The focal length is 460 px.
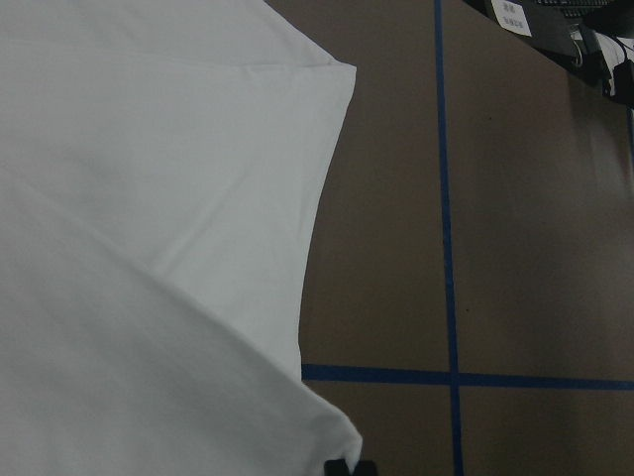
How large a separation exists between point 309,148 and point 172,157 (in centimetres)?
9.9

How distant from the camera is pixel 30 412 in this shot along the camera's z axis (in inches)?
8.25

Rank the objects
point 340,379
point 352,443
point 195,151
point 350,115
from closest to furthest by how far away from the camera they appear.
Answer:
point 352,443 < point 195,151 < point 340,379 < point 350,115

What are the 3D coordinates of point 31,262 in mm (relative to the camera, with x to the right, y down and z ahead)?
(-140, 11, 225)

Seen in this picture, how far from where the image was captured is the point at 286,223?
0.308m

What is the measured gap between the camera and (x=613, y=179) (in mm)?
622

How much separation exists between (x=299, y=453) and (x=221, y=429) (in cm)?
4.4

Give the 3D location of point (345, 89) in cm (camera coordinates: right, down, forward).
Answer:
(2.2, -12.0, 36.7)

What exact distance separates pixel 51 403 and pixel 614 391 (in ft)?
1.763

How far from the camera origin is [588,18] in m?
0.627

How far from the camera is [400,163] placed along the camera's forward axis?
393mm

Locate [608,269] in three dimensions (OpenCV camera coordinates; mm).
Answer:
(351, 34, 554)

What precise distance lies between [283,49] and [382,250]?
0.171 m

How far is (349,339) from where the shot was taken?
320 mm

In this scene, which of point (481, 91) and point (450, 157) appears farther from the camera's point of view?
point (481, 91)

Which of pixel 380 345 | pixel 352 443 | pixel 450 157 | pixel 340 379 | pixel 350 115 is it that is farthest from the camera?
pixel 450 157

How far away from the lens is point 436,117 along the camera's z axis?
435 millimetres

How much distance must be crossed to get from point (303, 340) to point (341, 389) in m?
0.043

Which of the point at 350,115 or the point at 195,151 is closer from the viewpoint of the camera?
the point at 195,151

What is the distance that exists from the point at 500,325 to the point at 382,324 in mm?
140

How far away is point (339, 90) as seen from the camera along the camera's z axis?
36.2 centimetres

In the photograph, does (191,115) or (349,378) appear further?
(349,378)

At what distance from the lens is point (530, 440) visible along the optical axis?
1.317ft
